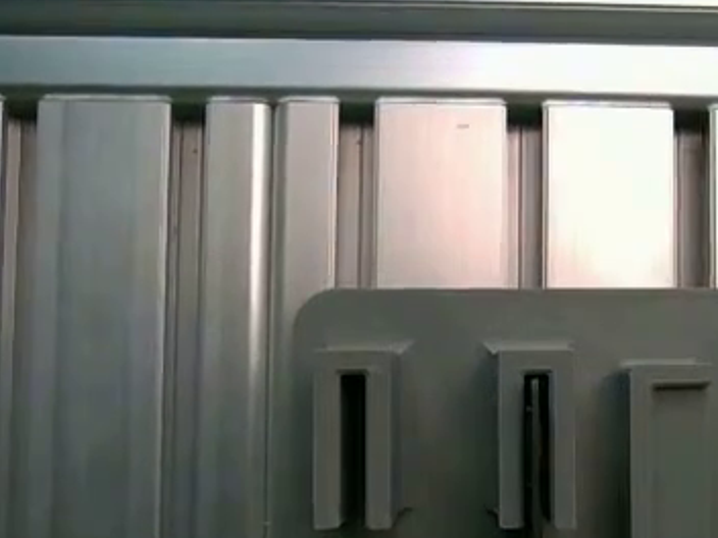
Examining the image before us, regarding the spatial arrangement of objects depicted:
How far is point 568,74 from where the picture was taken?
0.191 metres

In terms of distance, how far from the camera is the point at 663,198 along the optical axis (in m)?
0.185

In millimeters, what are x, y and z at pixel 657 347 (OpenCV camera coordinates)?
(67, 17, 173)

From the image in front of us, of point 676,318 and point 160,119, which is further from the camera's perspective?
point 160,119

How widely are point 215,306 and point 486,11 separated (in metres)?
0.094

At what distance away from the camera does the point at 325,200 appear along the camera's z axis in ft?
0.636

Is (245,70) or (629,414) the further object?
(245,70)

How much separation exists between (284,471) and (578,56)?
0.119 metres

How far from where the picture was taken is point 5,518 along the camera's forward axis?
0.191 meters

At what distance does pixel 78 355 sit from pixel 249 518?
5.5 centimetres

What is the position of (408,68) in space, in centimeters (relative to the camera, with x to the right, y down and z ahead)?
(1.2, -4.7, 19.6)

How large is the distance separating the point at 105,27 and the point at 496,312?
11.5cm

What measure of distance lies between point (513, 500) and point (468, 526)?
0.024 m

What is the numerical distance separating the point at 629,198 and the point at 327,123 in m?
0.073

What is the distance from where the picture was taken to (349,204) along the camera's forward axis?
0.196 metres

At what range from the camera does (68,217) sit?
20.0 centimetres

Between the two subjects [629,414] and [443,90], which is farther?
[443,90]

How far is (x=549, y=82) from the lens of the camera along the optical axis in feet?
0.628

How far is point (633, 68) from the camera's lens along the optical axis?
19.0 centimetres

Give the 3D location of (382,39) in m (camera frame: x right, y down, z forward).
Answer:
(0.006, -0.054, 0.200)

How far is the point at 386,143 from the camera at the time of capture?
0.635 ft
